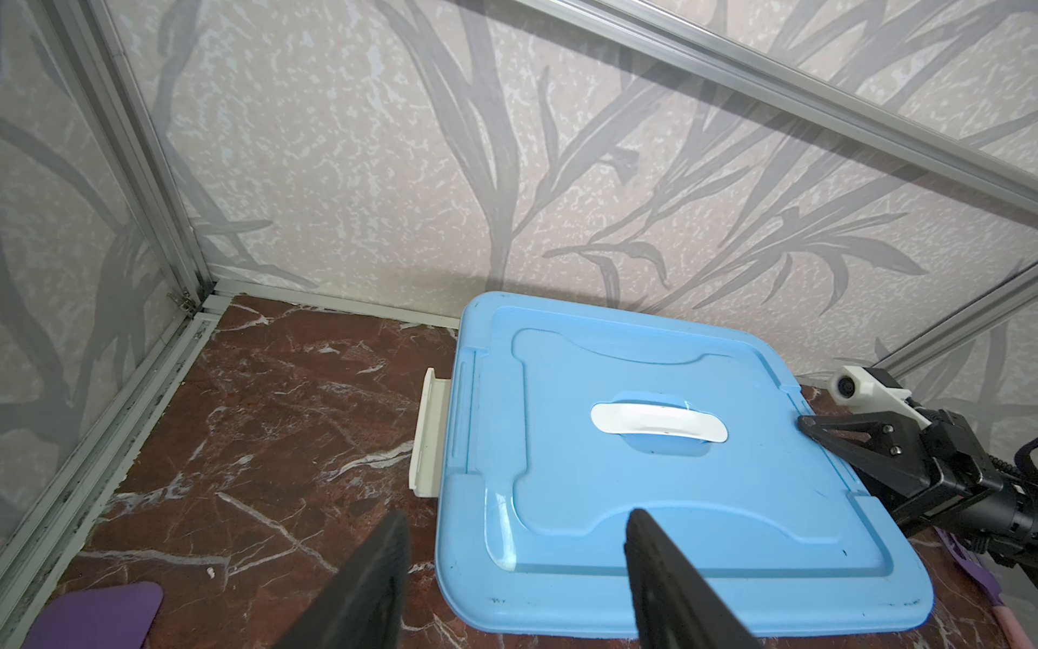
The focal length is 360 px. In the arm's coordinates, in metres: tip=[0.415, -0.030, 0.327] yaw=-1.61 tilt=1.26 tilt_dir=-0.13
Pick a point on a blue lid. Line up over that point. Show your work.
Blue lid: at (762, 505)
Going straight down, the gripper lands: below the picture
Offset right in the picture ≈ 0.233 m
Offset up in the picture ≈ 0.070 m
Picture right, in the arm's axes = (cos(yaw), sin(yaw)) = (cos(-1.61), sin(-1.61)) = (-0.039, -0.999)
Picture up, in the arm's axes = (-sin(yaw), cos(yaw)) = (0.999, -0.039)
Move = offset right × picture right + offset up × picture up = 0.233 × (-0.039, -0.999) + 0.070 × (0.999, -0.039) = (0.061, -0.235) m
Goal = tip + move = (0.415, -0.030) + (0.061, -0.235) = (0.476, -0.265) m
Length of the move = √(0.061² + (-0.235)²) = 0.243 m
Lined up already (within 0.02 m)? 0.243 ≥ 0.02, so no
